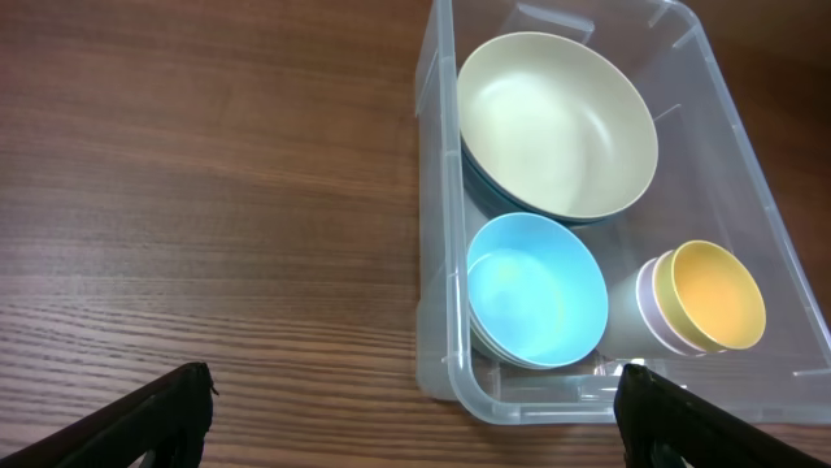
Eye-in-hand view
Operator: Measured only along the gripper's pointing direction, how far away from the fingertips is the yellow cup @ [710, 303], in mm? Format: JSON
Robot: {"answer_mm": 176}
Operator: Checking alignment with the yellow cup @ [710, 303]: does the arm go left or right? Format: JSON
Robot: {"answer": "right"}
